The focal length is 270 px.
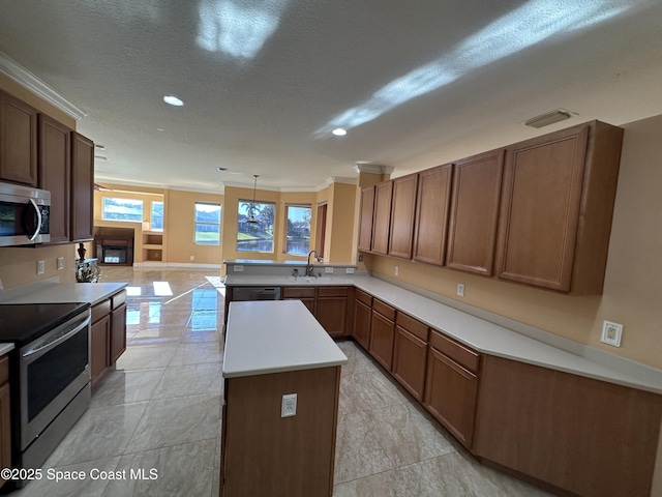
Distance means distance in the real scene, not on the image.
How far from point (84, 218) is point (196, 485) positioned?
2.56 metres

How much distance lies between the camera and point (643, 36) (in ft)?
4.54

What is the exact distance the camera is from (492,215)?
2.18 m

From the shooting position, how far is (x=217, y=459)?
6.00ft

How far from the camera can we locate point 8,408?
4.91 ft

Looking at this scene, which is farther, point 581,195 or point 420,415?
point 420,415

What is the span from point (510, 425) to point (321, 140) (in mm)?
3226

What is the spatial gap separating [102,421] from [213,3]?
115 inches

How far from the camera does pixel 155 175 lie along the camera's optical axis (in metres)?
6.77

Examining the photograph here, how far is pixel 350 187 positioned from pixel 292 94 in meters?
3.64

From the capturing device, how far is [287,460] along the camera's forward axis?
4.75 ft

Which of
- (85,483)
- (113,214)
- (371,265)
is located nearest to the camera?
(85,483)

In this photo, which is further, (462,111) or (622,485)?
(462,111)

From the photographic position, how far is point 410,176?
3234mm

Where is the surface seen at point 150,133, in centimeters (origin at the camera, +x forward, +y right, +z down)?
(349, -231, -147)

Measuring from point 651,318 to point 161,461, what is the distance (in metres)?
3.12

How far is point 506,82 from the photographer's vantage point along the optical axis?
1856 millimetres

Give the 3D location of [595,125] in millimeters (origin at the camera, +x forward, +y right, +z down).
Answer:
(1614, 1560, -724)

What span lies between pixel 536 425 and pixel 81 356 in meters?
3.25

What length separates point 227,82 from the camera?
211cm

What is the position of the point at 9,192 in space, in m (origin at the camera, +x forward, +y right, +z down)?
(1.73, -2.03, -0.36)

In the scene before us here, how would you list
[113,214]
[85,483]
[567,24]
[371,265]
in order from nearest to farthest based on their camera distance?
[567,24] → [85,483] → [371,265] → [113,214]

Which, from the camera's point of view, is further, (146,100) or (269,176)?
(269,176)
